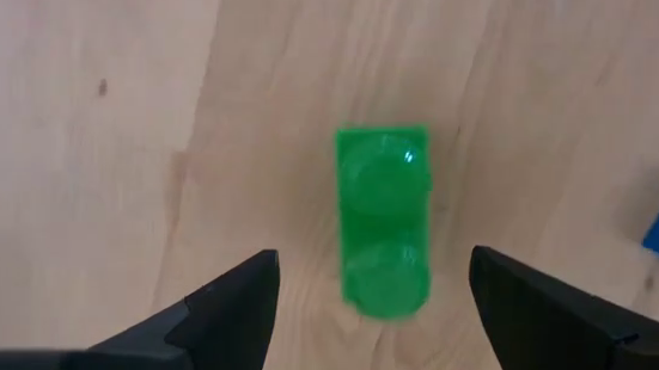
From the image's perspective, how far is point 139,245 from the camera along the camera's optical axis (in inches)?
6.41

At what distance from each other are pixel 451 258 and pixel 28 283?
182 mm

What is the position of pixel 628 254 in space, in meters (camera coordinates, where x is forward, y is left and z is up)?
(0.150, -0.121, -0.028)

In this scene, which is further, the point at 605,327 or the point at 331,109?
the point at 331,109

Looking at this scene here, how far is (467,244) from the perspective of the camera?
0.15 meters

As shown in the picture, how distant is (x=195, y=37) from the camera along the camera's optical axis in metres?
0.15

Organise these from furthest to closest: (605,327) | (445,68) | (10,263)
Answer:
1. (10,263)
2. (445,68)
3. (605,327)

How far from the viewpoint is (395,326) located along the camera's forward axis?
0.532 ft

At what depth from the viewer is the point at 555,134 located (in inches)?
5.67

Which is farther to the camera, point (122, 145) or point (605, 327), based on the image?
point (122, 145)

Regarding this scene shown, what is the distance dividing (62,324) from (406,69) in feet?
0.60

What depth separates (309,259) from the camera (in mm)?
159

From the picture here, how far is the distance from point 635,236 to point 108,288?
0.722ft

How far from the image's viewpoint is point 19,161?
15.9 centimetres

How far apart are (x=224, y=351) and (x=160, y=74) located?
0.387 ft

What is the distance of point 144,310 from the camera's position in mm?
168

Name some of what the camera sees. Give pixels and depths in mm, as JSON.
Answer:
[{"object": "green block", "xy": [382, 221], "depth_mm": 123}]

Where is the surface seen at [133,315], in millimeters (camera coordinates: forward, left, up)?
(169, 86, -57)
